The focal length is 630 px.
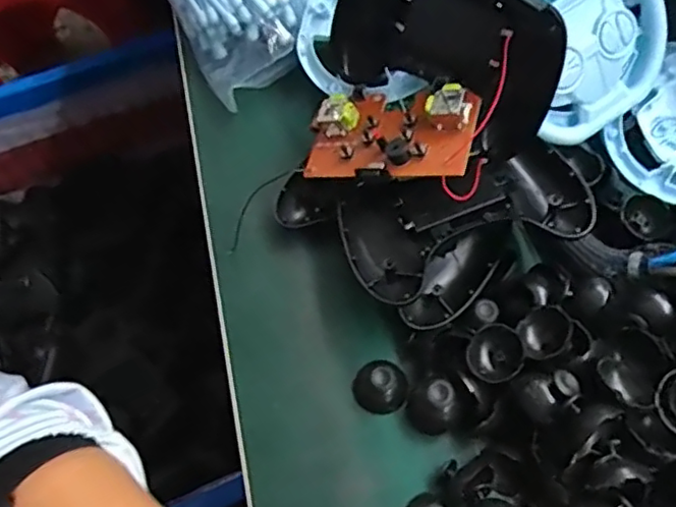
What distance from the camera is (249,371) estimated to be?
328mm

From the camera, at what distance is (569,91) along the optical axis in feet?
1.129

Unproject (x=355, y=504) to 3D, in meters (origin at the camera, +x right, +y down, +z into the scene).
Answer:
(0.009, 0.120, 0.301)

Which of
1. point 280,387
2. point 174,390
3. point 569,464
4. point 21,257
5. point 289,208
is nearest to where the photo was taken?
point 569,464

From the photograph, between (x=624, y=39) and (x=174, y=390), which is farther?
(x=174, y=390)

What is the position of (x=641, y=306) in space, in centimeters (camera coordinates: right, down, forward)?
(14.3, 2.5, 28.9)

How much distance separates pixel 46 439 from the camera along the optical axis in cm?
26.9

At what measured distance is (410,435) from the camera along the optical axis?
311mm

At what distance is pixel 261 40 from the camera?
0.390 metres

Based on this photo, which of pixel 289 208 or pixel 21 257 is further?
pixel 21 257

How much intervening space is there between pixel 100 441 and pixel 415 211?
186mm

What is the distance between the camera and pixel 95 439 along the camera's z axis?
0.927 ft

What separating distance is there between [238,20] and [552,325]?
26.8cm

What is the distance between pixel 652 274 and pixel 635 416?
7.5 centimetres

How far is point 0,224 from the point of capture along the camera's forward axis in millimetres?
986

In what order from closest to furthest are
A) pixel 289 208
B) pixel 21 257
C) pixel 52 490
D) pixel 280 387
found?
pixel 52 490
pixel 280 387
pixel 289 208
pixel 21 257

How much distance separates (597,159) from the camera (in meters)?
0.357

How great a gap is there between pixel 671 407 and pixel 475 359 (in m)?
0.085

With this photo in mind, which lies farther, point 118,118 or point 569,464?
point 118,118

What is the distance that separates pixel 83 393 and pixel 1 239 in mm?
805

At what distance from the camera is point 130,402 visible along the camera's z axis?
77.6 cm

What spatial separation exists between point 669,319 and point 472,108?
0.453ft

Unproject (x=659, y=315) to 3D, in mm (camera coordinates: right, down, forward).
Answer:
(150, 29, 286)
